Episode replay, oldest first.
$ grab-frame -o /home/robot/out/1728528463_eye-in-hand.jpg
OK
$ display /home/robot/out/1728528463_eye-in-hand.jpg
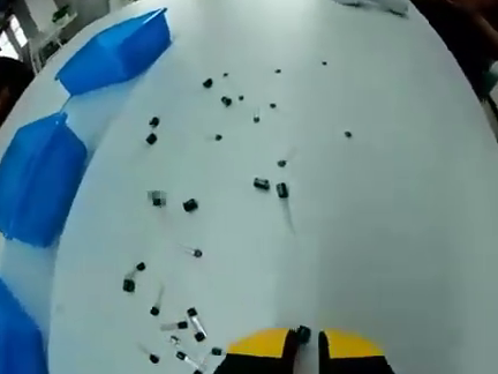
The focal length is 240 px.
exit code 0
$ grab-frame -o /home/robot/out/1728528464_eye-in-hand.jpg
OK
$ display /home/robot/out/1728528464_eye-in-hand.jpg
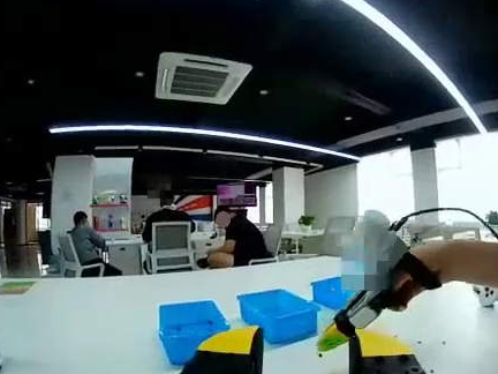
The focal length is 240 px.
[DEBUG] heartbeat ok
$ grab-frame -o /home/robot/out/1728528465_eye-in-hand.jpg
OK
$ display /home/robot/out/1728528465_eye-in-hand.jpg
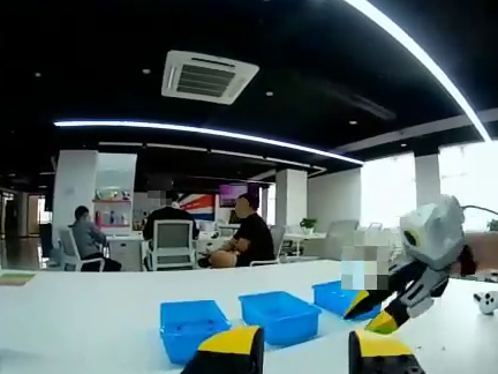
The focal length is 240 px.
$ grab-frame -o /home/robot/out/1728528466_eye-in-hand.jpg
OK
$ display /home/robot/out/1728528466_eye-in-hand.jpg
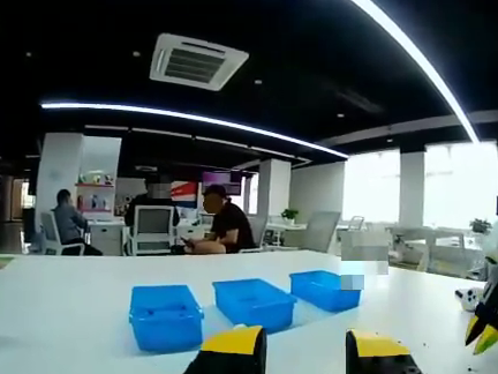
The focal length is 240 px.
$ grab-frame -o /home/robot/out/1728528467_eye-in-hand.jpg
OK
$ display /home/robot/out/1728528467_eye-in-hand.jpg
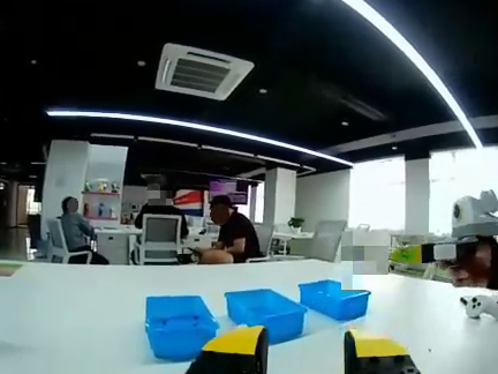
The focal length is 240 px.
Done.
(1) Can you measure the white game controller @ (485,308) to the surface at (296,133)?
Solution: 4.345 meters
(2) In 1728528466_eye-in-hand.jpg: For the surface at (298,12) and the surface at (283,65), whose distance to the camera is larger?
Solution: the surface at (283,65)
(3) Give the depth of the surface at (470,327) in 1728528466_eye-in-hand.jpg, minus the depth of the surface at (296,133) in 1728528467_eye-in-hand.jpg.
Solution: -4.253 meters
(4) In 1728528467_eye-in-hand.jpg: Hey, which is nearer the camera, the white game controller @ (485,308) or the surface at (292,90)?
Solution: the white game controller @ (485,308)
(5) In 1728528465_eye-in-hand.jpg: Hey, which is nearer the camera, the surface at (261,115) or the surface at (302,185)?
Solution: the surface at (261,115)
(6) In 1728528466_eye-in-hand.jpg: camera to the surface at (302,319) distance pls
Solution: 0.433 meters
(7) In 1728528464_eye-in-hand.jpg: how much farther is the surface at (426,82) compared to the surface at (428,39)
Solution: 0.752 meters
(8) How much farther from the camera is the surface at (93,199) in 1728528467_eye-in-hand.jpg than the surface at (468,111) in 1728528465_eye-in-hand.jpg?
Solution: 1.135 meters
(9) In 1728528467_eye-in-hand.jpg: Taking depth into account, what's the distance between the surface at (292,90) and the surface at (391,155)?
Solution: 2.843 meters
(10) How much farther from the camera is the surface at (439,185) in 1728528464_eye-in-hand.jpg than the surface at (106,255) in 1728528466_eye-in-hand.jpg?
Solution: 1.057 meters
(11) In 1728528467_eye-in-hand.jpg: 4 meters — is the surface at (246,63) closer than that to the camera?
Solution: yes
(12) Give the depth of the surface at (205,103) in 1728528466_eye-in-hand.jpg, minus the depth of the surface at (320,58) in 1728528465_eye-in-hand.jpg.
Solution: 1.399 meters
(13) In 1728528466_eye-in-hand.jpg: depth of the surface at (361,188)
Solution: 4.854 meters
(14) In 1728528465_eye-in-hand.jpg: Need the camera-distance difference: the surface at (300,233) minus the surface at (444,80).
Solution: 2.482 meters
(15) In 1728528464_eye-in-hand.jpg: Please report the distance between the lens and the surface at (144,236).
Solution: 2.469 meters
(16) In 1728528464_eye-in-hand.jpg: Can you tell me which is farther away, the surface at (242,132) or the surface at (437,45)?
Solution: the surface at (242,132)
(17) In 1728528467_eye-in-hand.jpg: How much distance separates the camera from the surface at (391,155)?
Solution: 4.452 meters
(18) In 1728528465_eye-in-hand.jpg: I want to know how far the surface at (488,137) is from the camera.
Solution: 2.663 meters
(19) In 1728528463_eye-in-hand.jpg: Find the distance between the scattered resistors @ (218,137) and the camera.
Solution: 0.185 meters
